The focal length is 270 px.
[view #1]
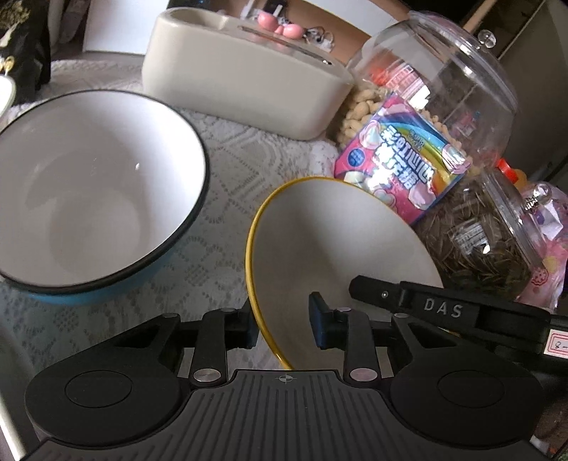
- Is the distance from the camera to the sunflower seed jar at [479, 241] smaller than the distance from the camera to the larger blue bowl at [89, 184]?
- No
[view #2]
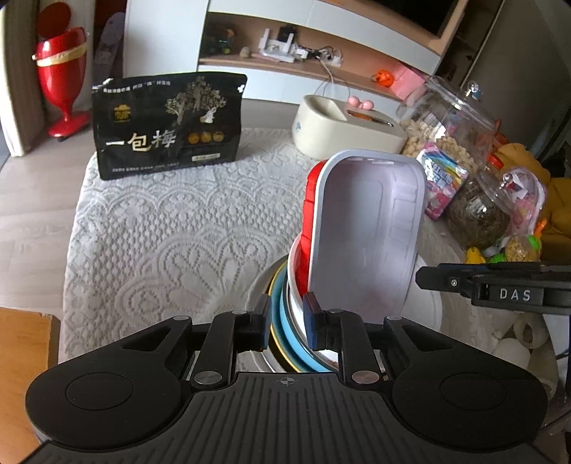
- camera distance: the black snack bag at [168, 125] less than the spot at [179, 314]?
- No
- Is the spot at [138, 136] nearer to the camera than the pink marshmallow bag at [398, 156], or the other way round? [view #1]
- The spot at [138, 136]
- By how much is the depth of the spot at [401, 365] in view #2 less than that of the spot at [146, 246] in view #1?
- 3.8 inches
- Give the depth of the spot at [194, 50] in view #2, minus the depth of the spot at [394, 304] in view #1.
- 40.4 inches
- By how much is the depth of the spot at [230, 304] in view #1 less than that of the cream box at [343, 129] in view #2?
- 11.7 inches
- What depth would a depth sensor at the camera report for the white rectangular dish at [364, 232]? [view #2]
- ~8.4 inches
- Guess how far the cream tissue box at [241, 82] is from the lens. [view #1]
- ~9.5 inches
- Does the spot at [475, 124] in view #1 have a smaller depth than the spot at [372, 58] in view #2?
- Yes
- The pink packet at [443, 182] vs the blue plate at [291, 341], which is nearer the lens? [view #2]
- The blue plate
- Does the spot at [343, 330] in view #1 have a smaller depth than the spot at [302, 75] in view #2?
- Yes
